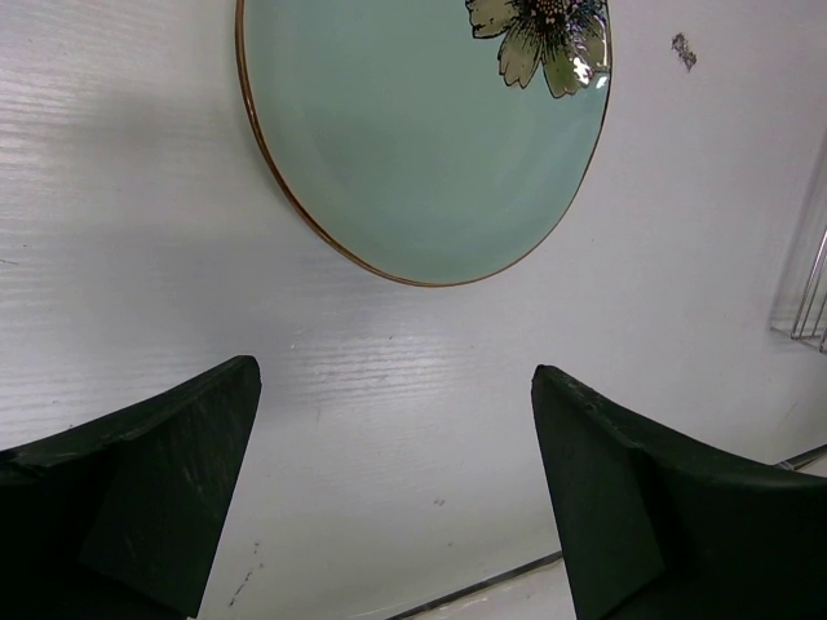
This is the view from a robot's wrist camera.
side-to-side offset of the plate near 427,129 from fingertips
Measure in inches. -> right 0.4
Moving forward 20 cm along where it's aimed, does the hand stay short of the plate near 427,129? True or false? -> false
